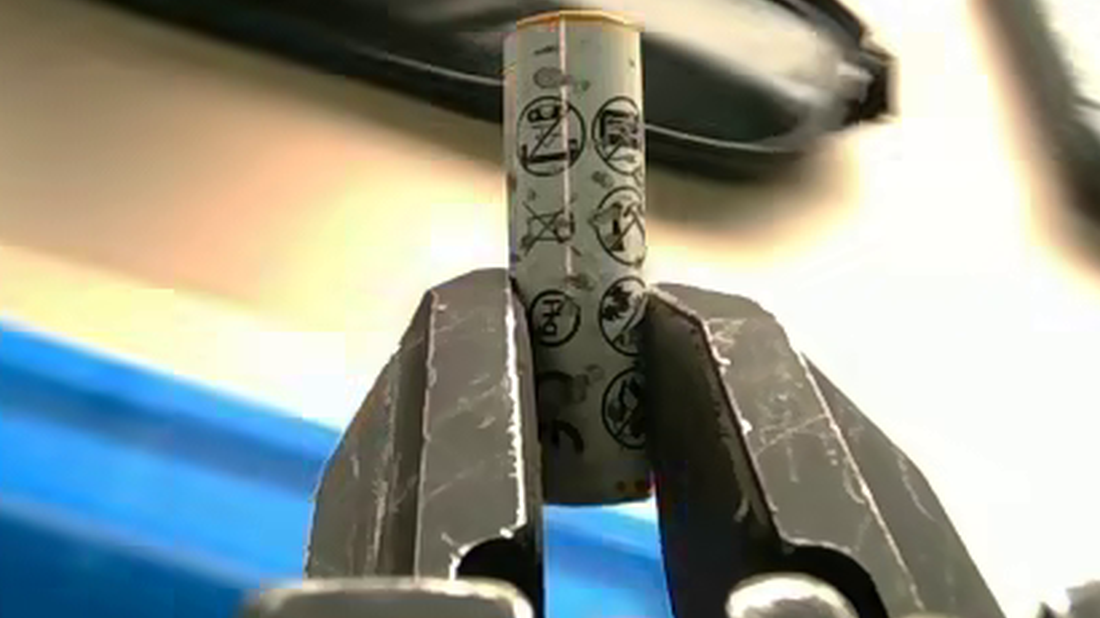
**Question:** Estimate the camera's range to the silvery-grey battery.
A: 6 cm
B: 10 cm
**Answer:** B

**Question:** If you measured the silvery-grey battery with a tape, what would you get along its longest side?
A: 1 cm
B: 3 cm
C: 5 cm
**Answer:** C

